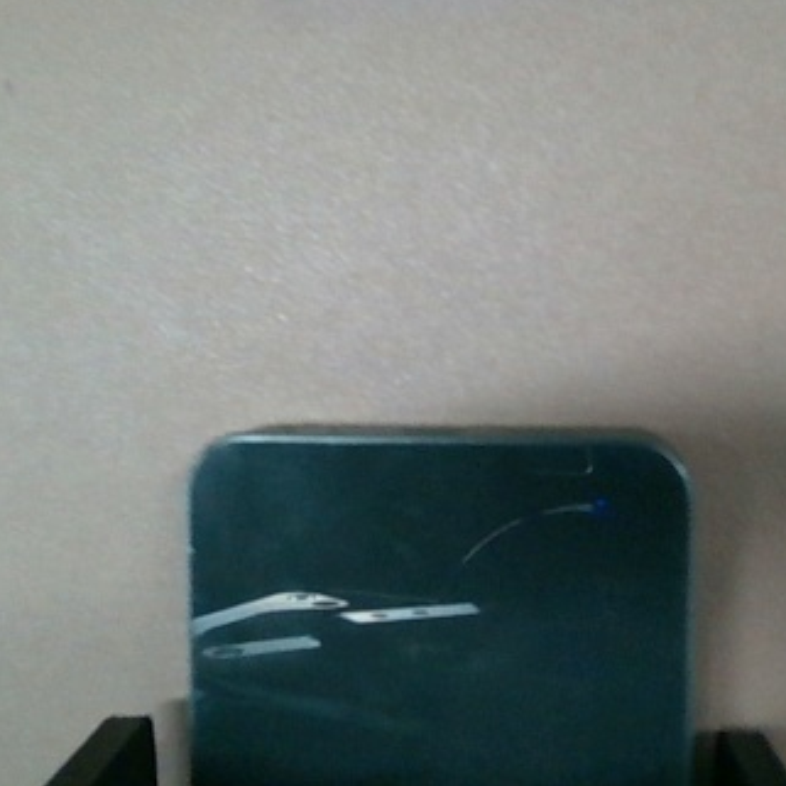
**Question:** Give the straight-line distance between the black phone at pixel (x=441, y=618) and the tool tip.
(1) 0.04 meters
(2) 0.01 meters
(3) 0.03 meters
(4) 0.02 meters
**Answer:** 1

